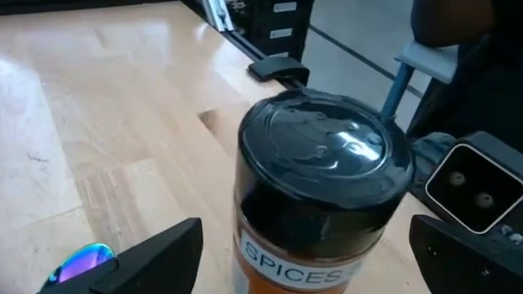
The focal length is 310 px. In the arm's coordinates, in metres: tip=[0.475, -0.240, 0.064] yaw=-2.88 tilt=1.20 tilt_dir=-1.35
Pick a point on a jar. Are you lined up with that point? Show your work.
Jar: pixel (316, 221)
Spot straight below the gripper: (304, 226)
Error right in the image ≈ -0.004 m
Error up in the image ≈ -0.024 m
Image right, in the arm's axes = (cos(yaw), sin(yaw)) = (cos(-2.88), sin(-2.88)) = (-0.966, -0.259)
Image up, in the arm's axes = (-sin(yaw), cos(yaw)) = (0.259, -0.966)
Move = error right · image right + error up · image up = -0.004 · (-0.966, -0.259) + (-0.024) · (0.259, -0.966) = (-0.002, 0.024) m
Goal = tip + move = (0.475, -0.240) + (-0.002, 0.024) = (0.473, -0.216) m
Distance to move = √((-0.002)² + 0.024²) = 0.024 m
Lined up (within 0.02 m)? 0.024 ≥ 0.02, so no
